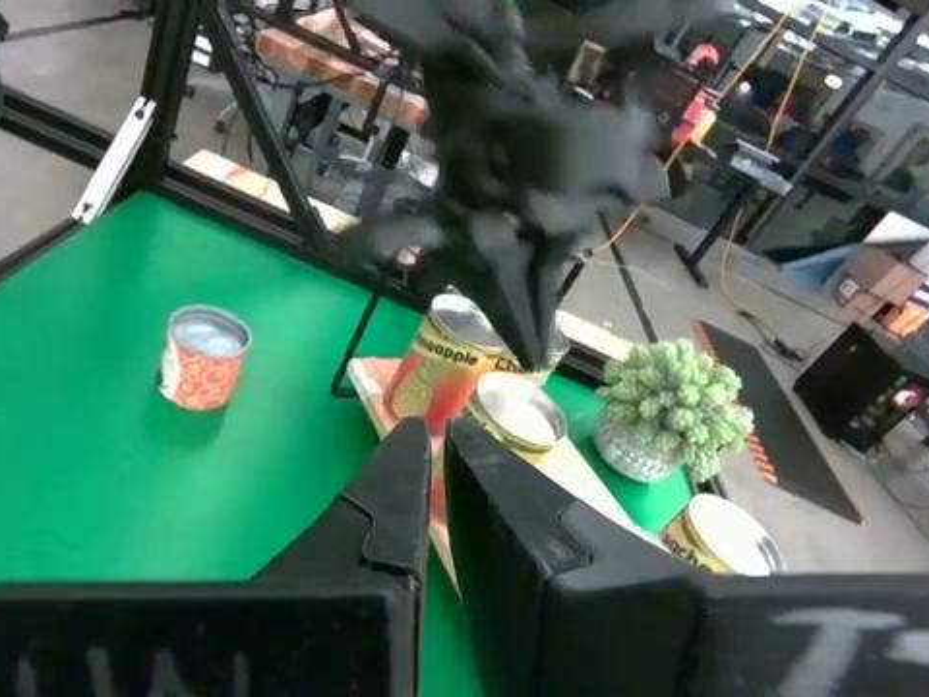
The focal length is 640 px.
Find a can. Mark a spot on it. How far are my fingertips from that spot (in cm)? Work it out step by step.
Where the fingertips would meet: pixel (449, 454), depth ≈ 10.9 cm
Can: pixel (209, 335), depth ≈ 50.1 cm
Forward = object depth - fingertip depth = 50.1 - 10.9 = 39.2 cm
Right of the fingertips ≈ -15.1 cm
Down from the fingertips ≈ -2.7 cm
Total distance = √(forward² + right² + down²) = √(39.2² + (-15.1)² + (-2.7)²) = 42.1 cm
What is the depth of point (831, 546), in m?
2.367
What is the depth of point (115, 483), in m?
0.422
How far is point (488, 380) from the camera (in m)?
0.436
